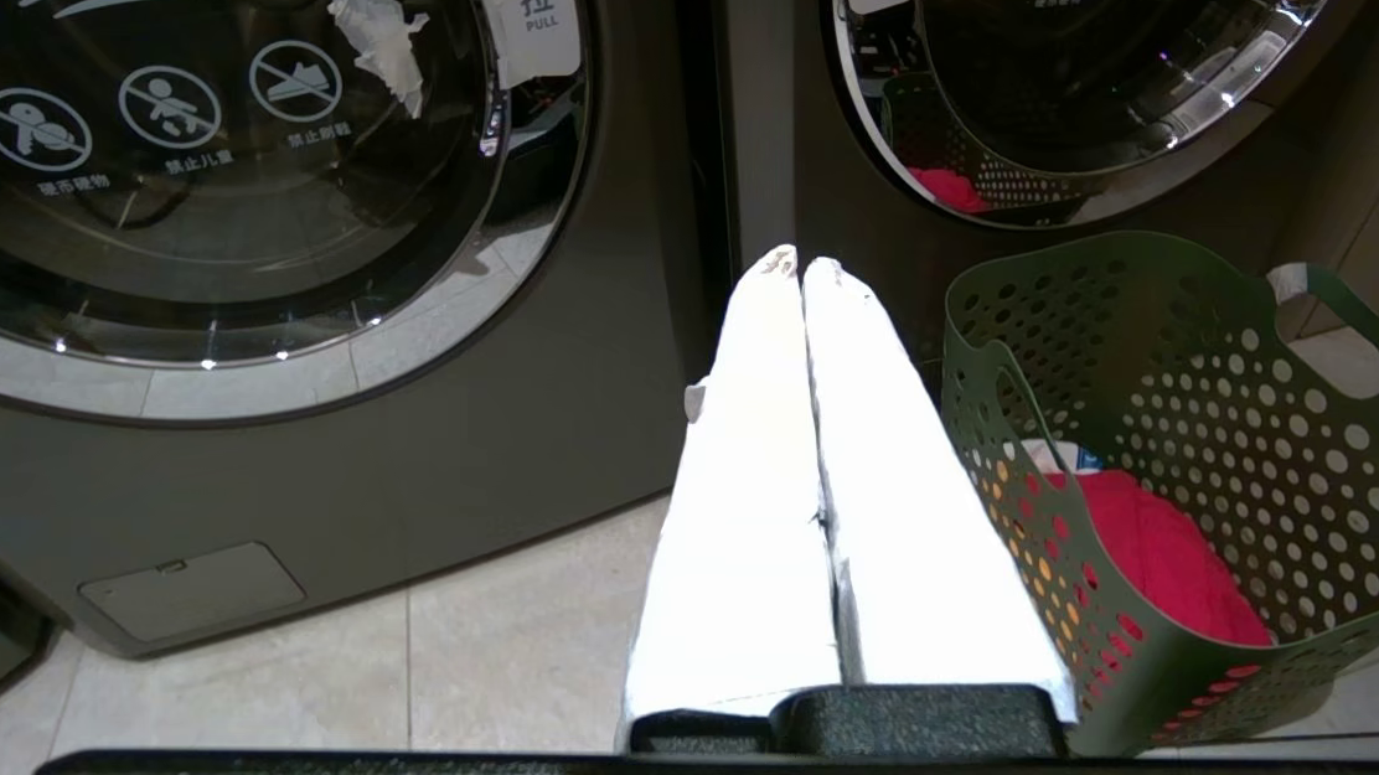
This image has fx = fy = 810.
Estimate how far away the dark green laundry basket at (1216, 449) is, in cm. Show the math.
True size ≈ 40.2 cm
Opposite edges: (1131, 233), (1310, 688)
Apparent size = √((1310 - 1131)² + (688 - 233)²) = 489 px
Distance = focal length · true size / apparent size = 810 · 40.2 / 489 = 66.6 cm
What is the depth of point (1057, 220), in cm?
76.8
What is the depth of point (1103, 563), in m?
0.52
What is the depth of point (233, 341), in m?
0.61
